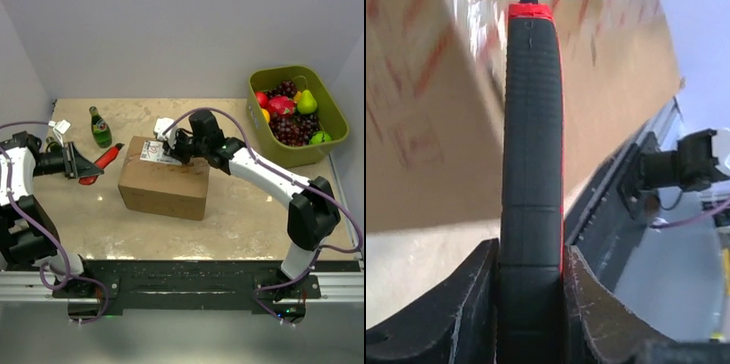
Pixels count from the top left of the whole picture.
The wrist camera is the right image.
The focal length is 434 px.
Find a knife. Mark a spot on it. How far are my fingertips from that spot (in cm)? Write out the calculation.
Where the fingertips would meet: pixel (530, 254), depth ≈ 14.8 cm
Knife: pixel (531, 134), depth ≈ 12.0 cm
Ahead = object depth − fingertip depth = 12.0 − 14.8 = -2.8 cm
Right of the fingertips ≈ 0.2 cm
Down from the fingertips ≈ -3.8 cm
Distance = √(ahead² + right² + down²) = √((-2.8)² + 0.2² + (-3.8)²) = 4.7 cm
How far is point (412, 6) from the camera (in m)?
0.182
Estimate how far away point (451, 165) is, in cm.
21.3
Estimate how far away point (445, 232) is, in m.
0.395
